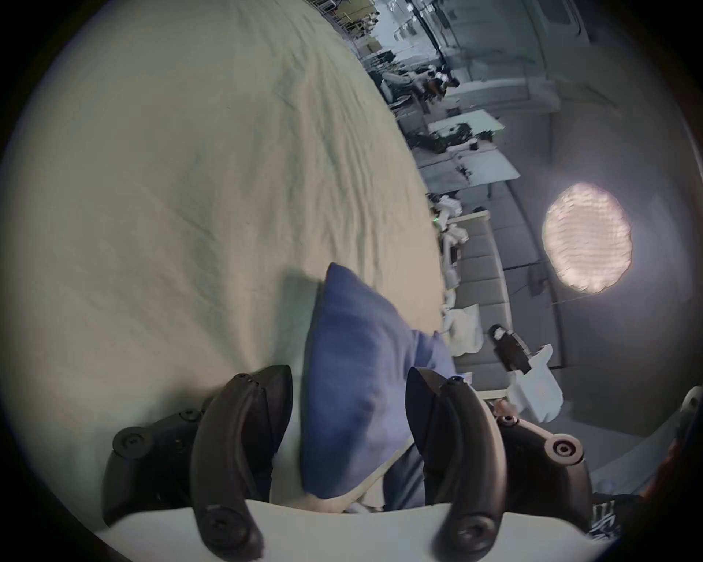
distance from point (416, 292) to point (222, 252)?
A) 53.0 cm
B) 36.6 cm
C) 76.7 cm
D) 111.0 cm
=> B
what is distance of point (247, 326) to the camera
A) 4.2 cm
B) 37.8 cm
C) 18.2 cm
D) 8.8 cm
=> D
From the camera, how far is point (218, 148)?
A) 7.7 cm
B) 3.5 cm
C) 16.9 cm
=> A
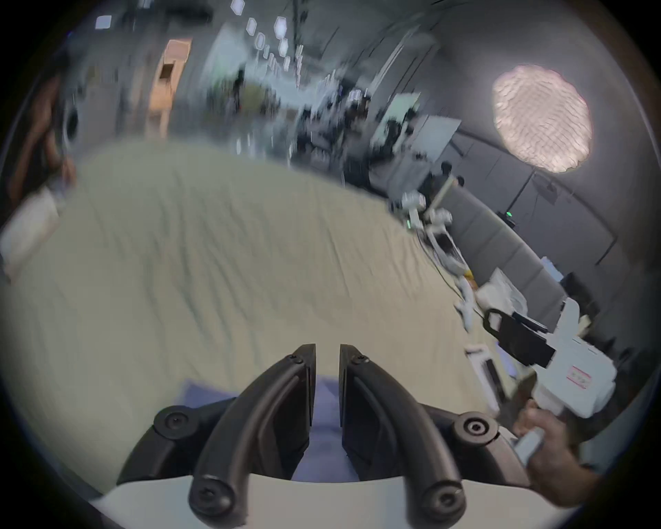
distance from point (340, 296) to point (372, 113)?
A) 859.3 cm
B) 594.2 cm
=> B
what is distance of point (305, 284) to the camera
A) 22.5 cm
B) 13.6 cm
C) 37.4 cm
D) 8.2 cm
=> C
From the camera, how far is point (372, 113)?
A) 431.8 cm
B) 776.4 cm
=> A
